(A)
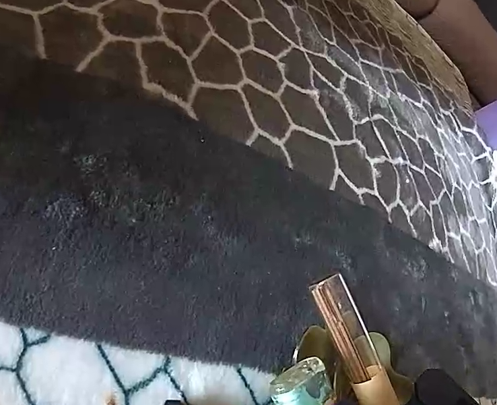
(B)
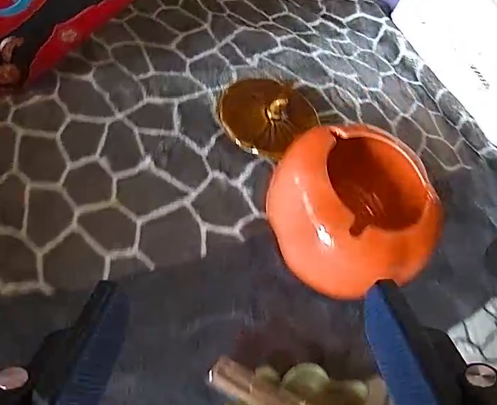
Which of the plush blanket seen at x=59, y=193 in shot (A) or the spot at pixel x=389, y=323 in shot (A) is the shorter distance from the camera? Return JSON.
{"result": "plush blanket seen at x=59, y=193 in shot (A)"}

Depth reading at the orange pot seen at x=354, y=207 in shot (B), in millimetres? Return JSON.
{"result_mm": 191}

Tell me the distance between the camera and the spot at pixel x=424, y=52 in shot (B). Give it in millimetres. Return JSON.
{"result_mm": 354}

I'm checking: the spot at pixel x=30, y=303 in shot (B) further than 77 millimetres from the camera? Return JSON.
{"result": true}

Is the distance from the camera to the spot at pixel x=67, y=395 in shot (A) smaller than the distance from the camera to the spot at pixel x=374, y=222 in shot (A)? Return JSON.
{"result": true}

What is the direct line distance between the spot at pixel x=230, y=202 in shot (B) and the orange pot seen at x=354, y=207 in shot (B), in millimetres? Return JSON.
{"result_mm": 77}

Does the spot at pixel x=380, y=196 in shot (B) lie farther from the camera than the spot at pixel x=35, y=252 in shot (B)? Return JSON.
{"result": true}

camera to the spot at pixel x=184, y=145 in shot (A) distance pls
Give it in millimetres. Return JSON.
{"result_mm": 160}

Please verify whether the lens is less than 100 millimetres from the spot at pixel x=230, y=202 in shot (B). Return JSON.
{"result": false}

